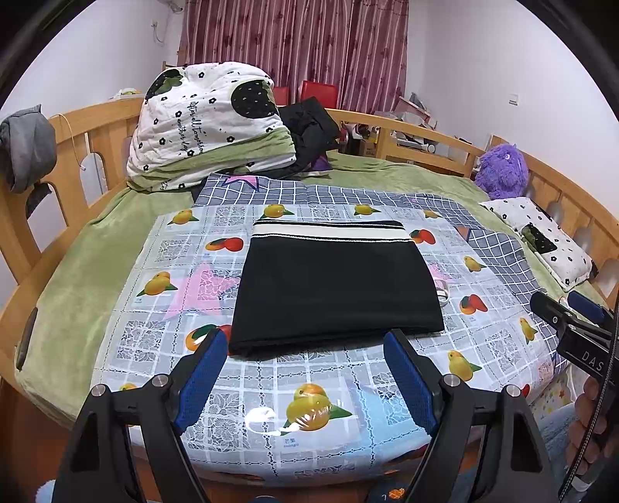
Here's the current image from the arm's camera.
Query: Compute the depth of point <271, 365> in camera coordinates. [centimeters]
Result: 29.7
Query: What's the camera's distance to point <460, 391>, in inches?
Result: 2.5
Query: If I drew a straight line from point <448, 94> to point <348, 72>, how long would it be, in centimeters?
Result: 103.3
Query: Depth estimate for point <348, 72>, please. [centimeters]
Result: 179.7
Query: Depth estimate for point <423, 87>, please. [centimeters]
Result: 178.1
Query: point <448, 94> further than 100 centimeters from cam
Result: Yes.
